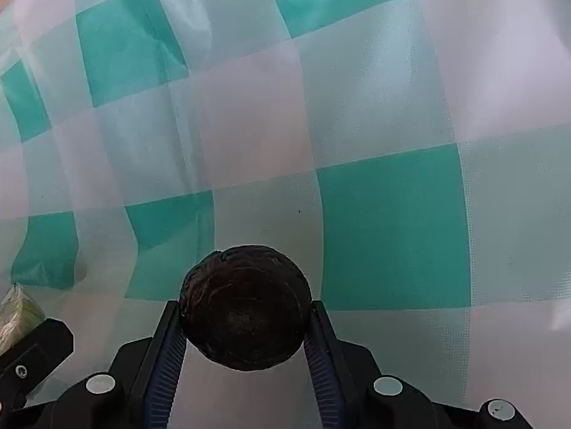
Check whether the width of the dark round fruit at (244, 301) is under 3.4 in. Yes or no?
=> Yes.
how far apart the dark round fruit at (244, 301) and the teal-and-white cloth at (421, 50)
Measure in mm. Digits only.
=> 106
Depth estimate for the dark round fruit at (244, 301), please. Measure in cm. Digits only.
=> 11
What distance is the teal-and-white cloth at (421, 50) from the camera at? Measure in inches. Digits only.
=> 5
